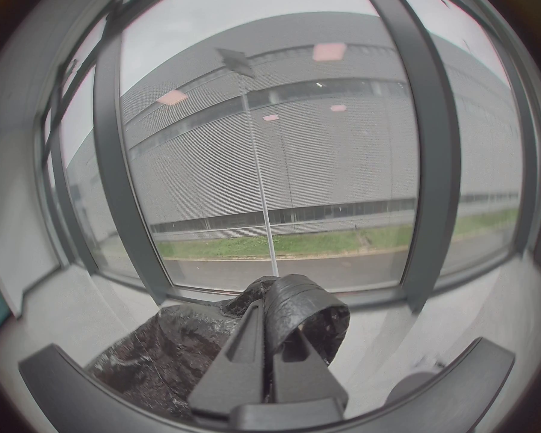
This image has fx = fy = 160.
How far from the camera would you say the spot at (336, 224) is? 61.6cm
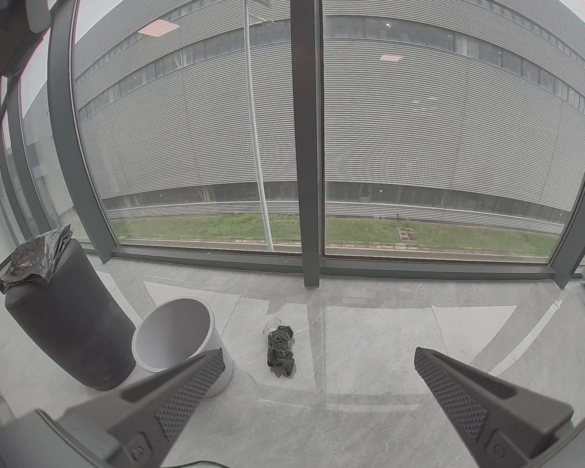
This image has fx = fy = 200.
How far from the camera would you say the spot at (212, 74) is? 64.2cm
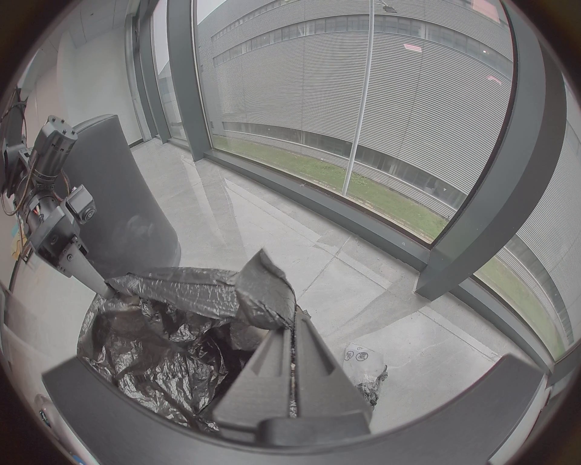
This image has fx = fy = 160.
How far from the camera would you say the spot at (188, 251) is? 47.1cm
